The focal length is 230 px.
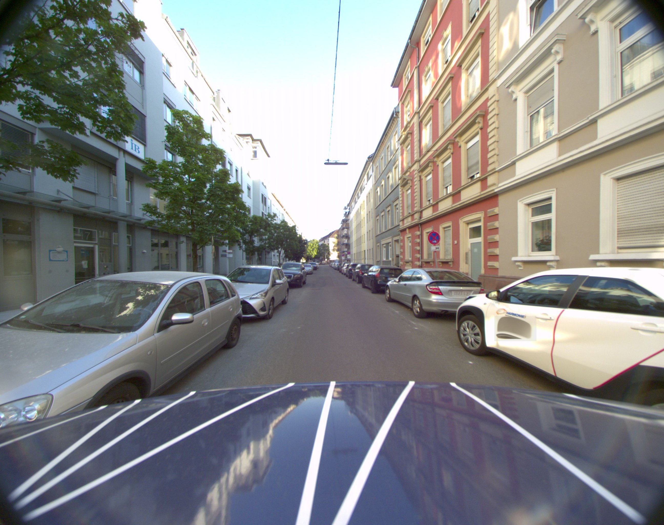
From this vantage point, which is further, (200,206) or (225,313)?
(200,206)

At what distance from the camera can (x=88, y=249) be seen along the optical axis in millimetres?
9887

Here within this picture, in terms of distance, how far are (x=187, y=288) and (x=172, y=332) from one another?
3.49 feet

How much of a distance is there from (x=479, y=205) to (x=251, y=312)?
10219 mm

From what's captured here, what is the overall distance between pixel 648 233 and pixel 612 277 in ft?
3.66

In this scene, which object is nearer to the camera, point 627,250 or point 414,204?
point 627,250

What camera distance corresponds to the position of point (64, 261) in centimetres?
880

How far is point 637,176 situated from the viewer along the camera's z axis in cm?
507

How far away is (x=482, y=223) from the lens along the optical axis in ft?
33.0

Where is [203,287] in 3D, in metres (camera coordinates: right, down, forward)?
(-2.06, 0.36, 3.69)

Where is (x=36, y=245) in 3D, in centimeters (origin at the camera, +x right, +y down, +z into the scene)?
(-1024, -68, 805)

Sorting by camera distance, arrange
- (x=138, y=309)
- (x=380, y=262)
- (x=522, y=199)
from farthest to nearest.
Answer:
1. (x=380, y=262)
2. (x=522, y=199)
3. (x=138, y=309)

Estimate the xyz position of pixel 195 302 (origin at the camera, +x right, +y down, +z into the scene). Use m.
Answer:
(-1.99, 0.53, 3.36)

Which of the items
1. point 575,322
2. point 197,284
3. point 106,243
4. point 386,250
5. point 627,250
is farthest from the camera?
point 386,250

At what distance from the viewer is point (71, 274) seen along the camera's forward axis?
29.8 ft

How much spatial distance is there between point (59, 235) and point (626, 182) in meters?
17.3

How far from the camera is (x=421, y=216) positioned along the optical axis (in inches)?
643

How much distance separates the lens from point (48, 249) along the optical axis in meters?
8.34

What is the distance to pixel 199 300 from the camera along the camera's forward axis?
3.48m

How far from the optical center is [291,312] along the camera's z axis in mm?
8205

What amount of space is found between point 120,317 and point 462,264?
41.1 feet

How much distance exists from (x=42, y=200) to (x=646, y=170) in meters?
17.2

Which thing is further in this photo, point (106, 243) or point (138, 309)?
point (106, 243)
